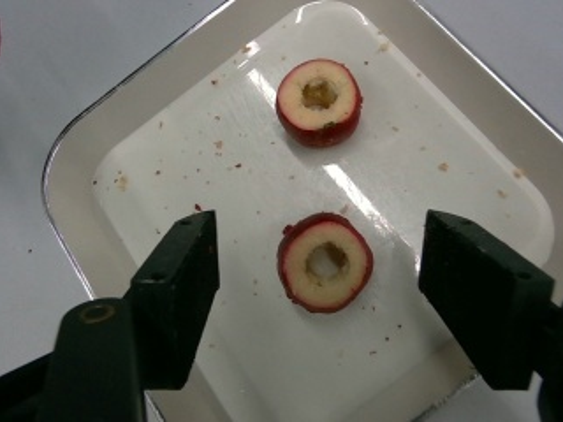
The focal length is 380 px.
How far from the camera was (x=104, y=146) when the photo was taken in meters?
0.155

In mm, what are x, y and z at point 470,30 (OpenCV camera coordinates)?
(72, -69, 144)

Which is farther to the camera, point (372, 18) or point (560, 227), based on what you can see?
point (372, 18)

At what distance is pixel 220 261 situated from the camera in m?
0.141

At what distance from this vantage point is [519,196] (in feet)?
0.416

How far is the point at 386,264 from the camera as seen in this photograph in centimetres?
13.0

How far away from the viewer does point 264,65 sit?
0.154 metres

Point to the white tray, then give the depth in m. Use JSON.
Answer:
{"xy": [80, 159], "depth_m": 0.151}

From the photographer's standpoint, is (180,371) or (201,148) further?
(201,148)

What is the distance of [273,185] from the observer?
143 mm

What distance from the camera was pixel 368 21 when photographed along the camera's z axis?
0.489 feet

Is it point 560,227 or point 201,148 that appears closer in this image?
point 560,227

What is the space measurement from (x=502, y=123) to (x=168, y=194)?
0.400 ft

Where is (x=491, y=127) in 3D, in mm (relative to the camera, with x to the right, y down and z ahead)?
(72, -28, 129)

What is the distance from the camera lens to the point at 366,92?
0.471 feet

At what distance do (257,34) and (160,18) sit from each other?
0.159ft

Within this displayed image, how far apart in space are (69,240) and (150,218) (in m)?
0.029

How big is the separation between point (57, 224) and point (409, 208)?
0.411ft
